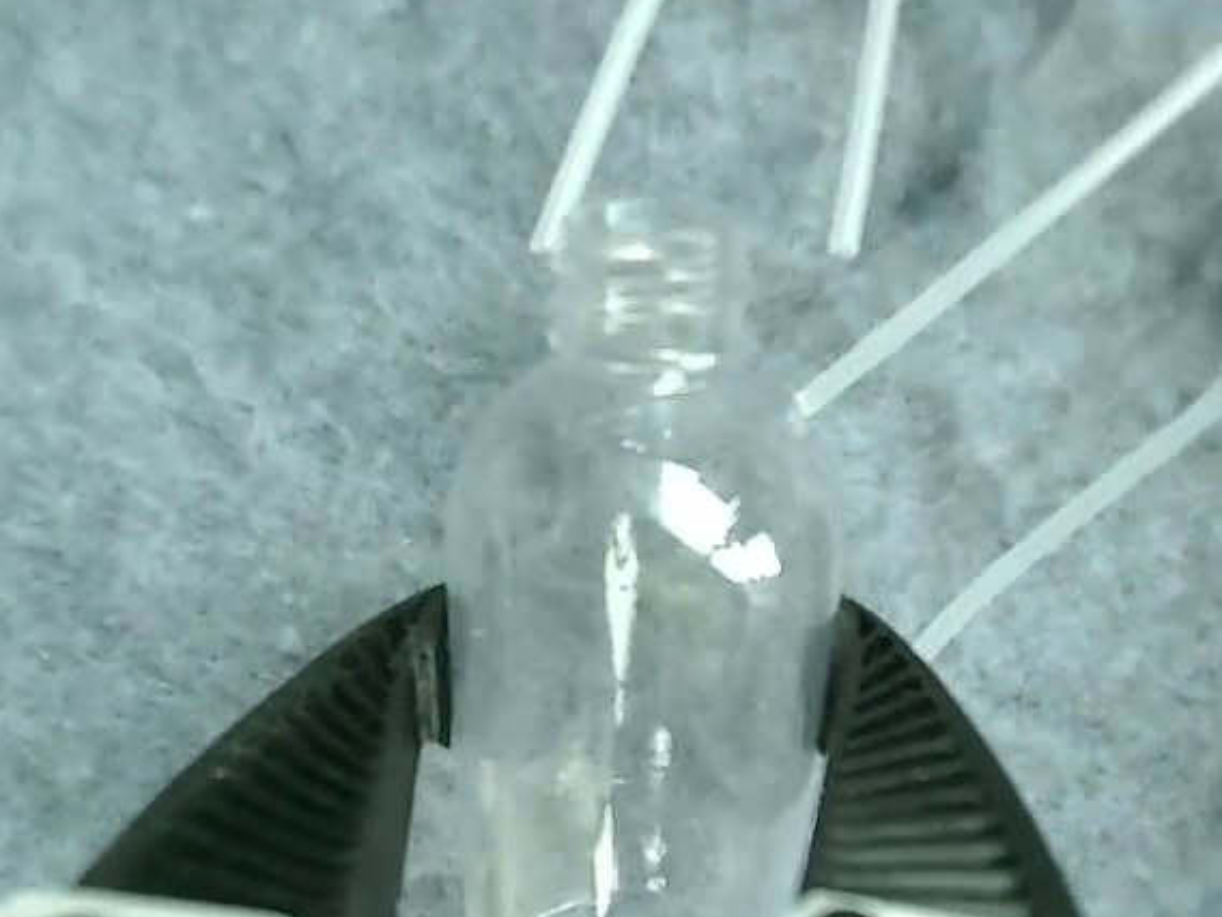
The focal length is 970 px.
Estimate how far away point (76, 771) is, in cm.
13.8
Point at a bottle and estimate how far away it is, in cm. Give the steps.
Position in the image: (646, 588)
Opposite edges: (448, 577), (835, 577)
Size in the image = 835 − 448 = 387 px
Actual size ≈ 4.9 cm
Depth = focal length × actual size ÷ size in the image = 970 × 4.9 ÷ 387 = 12.3 cm
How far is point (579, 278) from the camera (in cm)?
11.9
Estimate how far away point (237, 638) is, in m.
0.132
